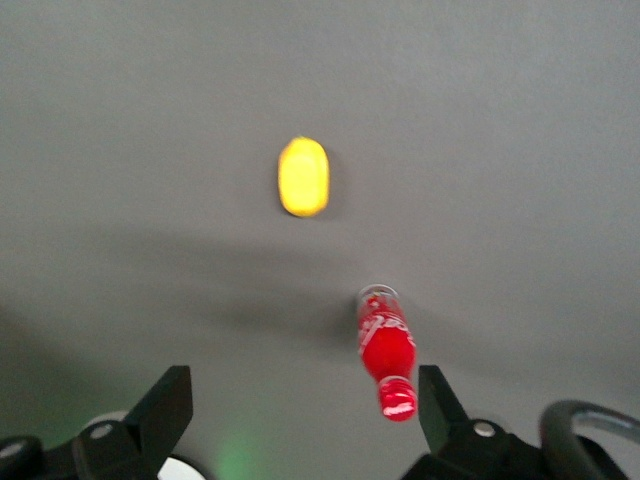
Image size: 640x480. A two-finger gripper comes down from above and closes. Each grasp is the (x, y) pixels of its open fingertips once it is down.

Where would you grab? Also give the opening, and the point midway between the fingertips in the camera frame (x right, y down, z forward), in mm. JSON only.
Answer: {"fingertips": [[366, 377], [414, 383]], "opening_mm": 38, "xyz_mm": [51, 109, 298]}

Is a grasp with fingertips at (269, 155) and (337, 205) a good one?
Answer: Yes

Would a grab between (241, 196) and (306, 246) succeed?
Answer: No

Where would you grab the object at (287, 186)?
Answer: [[272, 176], [337, 176]]

